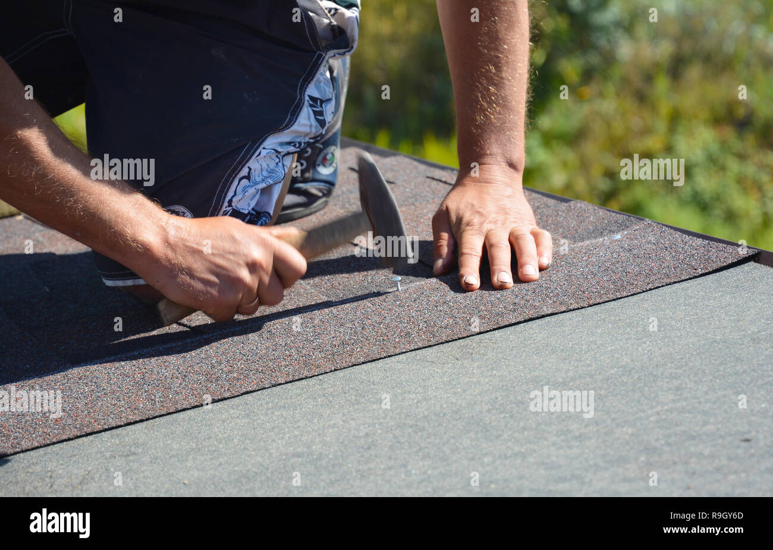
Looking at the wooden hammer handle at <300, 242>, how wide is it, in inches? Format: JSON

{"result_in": 1.1}

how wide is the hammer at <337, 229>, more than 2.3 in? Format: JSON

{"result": true}

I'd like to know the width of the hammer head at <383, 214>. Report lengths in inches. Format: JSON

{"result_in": 1.1}

